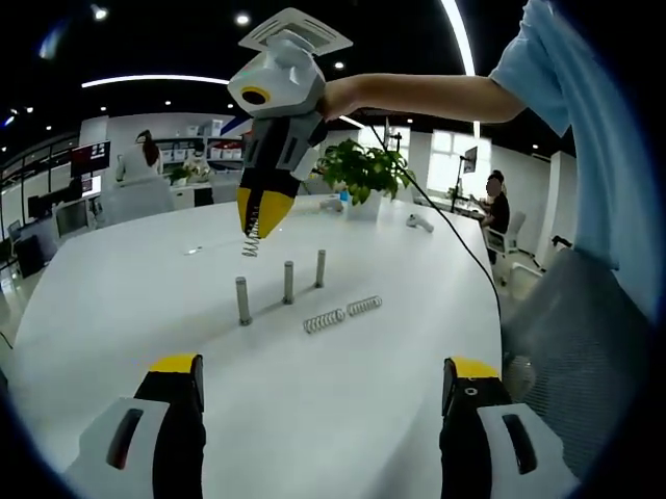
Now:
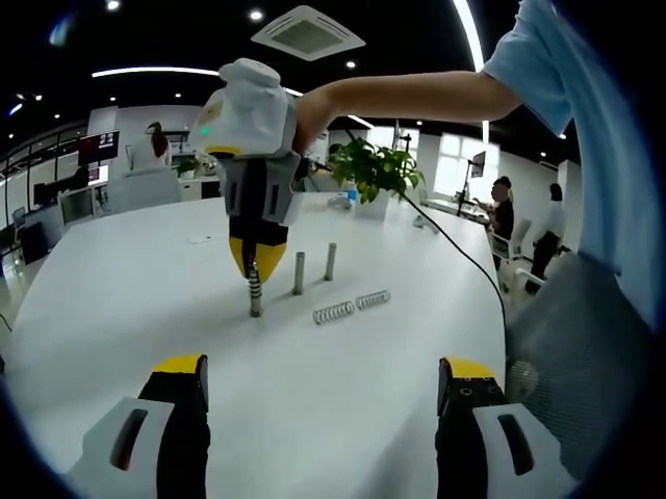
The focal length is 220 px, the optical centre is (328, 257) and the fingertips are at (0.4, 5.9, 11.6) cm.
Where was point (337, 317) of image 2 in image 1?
[327, 325]
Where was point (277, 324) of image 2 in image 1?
[268, 333]
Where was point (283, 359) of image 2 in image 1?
[274, 368]
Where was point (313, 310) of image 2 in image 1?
[304, 319]
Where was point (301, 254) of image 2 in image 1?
[289, 263]
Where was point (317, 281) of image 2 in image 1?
[308, 288]
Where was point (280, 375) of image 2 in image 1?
[272, 384]
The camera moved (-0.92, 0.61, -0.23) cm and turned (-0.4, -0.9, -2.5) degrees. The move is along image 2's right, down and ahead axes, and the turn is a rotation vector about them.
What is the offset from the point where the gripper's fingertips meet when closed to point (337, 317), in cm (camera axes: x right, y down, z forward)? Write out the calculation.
Match in image 1: (327, 325)
Lens distortion: small
With the camera's turn undone = (327, 325) rotated by (0.4, 0.9, 2.5) degrees = (328, 323)
Disparity in x = 328 - 337 = -9 px, too small to triangulate
Estimated depth: about 25.8 cm
Right of the camera: about 1.1 cm
Down from the camera: about 7.2 cm
From the fingertips = (right, down, depth) - fingertips = (1.1, 7.2, 25.8) - (0.4, 5.9, 11.6) = (0.7, 1.3, 14.2) cm
Between the fingers? no
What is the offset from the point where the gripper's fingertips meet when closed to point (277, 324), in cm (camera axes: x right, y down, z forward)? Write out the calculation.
Match in image 1: (268, 333)
Lens distortion: small
With the camera's turn undone = (268, 333) rotated by (0.4, 0.9, 2.5) degrees = (269, 328)
Disparity in x = 269 - 277 = -8 px, too small to triangulate
Estimated depth: about 23.2 cm
Right of the camera: about -5.6 cm
Down from the camera: about 7.4 cm
From the fingertips = (right, down, depth) - fingertips = (-5.6, 7.4, 23.2) - (0.4, 5.9, 11.6) = (-6.0, 1.5, 11.6) cm
Between the fingers? no
